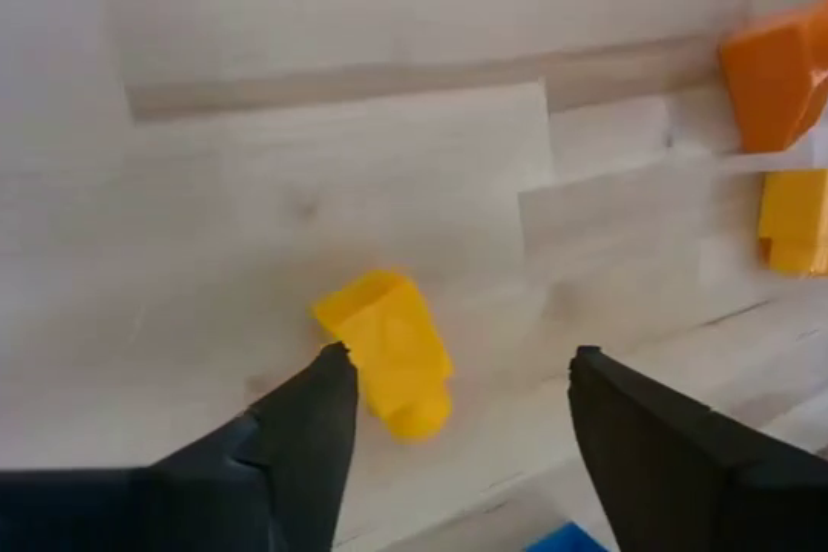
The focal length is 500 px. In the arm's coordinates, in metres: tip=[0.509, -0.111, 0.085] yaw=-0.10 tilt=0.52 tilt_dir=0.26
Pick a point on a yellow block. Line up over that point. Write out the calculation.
Yellow block: pixel (373, 315)
Where the gripper would land: (373, 316)
Gap right in the image ≈ 0.000 m
Gap up in the image ≈ 0.001 m
Image right, in the arm's axes = (cos(yaw), sin(yaw)) = (cos(-0.10), sin(-0.10)) = (0.995, -0.100)
Image up, in the arm's axes = (-sin(yaw), cos(yaw)) = (0.100, 0.995)
Move = gap right × image right + gap up × image up = 0.000 × (0.995, -0.100) + 0.001 × (0.100, 0.995) = (0.000, 0.001) m
Target = tip + move = (0.509, -0.111) + (0.000, 0.001) = (0.509, -0.110) m
Distance to move = √(0.000² + 0.001²) = 0.001 m
Lined up already (within 0.02 m)? 0.001 < 0.02, so yes
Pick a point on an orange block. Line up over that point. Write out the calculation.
Orange block: pixel (785, 55)
Where the gripper would land: (373, 316)
Gap right in the image ≈ 0.206 m
Gap up in the image ≈ 0.100 m
Image right, in the arm's axes = (cos(yaw), sin(yaw)) = (cos(-0.10), sin(-0.10)) = (0.995, -0.100)
Image up, in the arm's axes = (-sin(yaw), cos(yaw)) = (0.100, 0.995)
Move = gap right × image right + gap up × image up = 0.206 × (0.995, -0.100) + 0.100 × (0.100, 0.995) = (0.215, 0.079) m
Target = tip + move = (0.509, -0.111) + (0.215, 0.079) = (0.724, -0.032) m
Distance to move = √(0.215² + 0.079²) = 0.229 m
Lined up already (within 0.02 m)? 0.229 ≥ 0.02, so no
